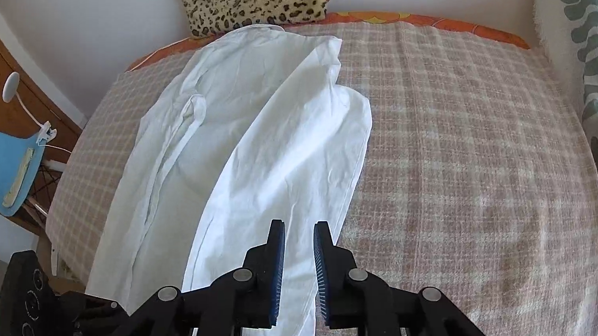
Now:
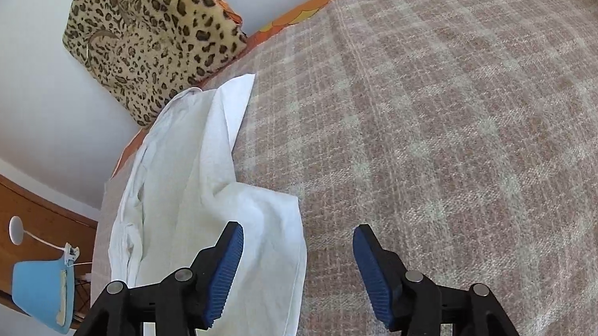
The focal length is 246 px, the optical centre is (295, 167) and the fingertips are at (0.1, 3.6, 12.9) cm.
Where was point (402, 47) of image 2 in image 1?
[434, 68]
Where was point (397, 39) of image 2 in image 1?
[433, 62]
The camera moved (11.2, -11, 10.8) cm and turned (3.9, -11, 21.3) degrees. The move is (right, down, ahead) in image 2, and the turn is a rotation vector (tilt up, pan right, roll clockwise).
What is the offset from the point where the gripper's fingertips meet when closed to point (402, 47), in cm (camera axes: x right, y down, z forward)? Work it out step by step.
In image 1: (434, 68)
Lens distortion: too large to triangulate
Depth ≈ 16.8 cm
Right of the camera ≈ 8.7 cm
Down from the camera ≈ -9.7 cm
From the fingertips = (right, down, depth) - fingertips = (8.7, -9.7, 16.8) - (0.1, 3.6, 12.9) = (8.6, -13.3, 3.9) cm
Between the fingers? no
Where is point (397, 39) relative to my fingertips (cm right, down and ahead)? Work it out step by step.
In image 1: (433, 62)
Lens distortion: too large to triangulate
Depth ≈ 17.2 cm
Right of the camera ≈ 8.6 cm
Down from the camera ≈ -10.7 cm
From the fingertips = (right, down, depth) - fingertips = (8.6, -10.7, 17.2) - (0.1, 3.6, 12.9) = (8.5, -14.3, 4.3) cm
Between the fingers? no
